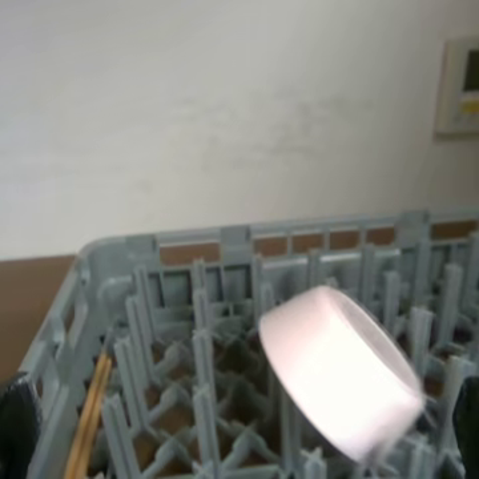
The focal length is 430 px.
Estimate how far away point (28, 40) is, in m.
0.53
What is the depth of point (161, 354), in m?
0.41
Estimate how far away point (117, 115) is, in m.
0.57
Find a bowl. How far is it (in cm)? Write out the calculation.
Position in the image: (342, 373)
Opposite edges: (284, 305), (400, 436)
Size in the image = √((400 − 284)² + (436 − 305)²) = 175 px
Actual size ≈ 10.0 cm
Depth = focal length × actual size ÷ size in the image = 430 × 10.0 ÷ 175 = 24.6 cm
